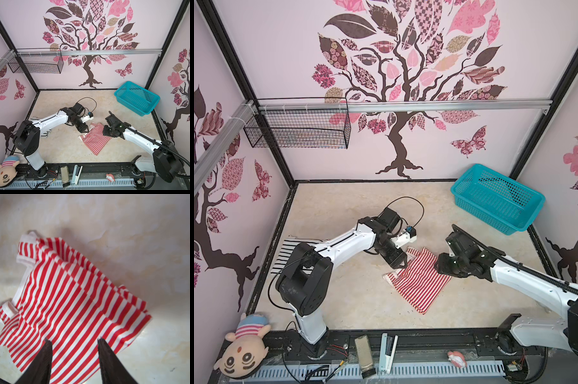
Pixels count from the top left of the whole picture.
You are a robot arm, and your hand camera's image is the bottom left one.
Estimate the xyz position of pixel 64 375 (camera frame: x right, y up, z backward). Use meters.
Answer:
(-0.046, -0.119, -0.154)

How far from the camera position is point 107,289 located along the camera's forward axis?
12.4 centimetres

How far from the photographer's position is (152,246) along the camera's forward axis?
5.14 inches

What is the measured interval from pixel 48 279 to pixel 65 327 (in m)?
0.066

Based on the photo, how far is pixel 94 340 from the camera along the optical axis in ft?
0.468

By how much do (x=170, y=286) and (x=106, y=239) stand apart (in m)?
0.087

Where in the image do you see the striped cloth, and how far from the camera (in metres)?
(75,301), 0.140 metres

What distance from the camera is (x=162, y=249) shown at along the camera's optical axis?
0.129m

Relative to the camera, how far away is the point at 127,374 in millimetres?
65

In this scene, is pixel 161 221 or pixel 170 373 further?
pixel 170 373

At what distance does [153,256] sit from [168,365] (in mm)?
122

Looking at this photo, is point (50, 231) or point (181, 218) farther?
point (50, 231)

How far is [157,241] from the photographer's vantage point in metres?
0.129

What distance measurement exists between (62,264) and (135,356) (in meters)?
0.146

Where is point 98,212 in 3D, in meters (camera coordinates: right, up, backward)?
(0.003, 0.091, -0.135)

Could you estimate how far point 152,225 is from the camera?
127mm

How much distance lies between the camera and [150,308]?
0.465 feet

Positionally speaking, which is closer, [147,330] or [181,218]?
[181,218]
